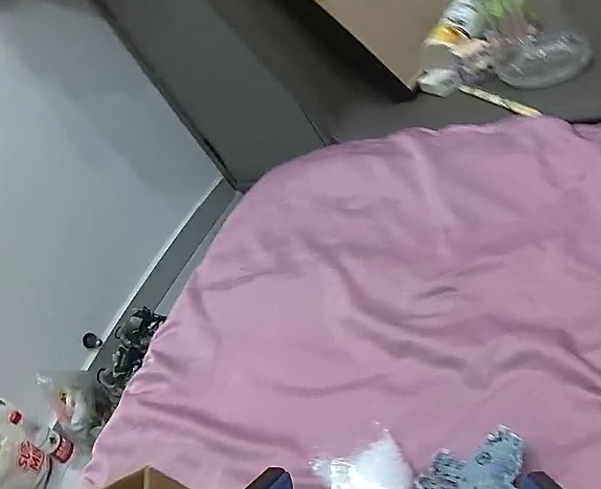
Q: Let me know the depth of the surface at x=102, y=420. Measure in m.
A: 1.28m
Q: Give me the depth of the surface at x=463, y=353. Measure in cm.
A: 36cm
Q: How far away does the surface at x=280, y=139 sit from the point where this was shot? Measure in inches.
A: 61in
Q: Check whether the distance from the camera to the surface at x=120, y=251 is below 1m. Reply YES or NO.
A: NO
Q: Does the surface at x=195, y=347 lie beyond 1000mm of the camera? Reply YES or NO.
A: NO
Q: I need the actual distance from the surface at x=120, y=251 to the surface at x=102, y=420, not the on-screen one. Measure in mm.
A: 481mm
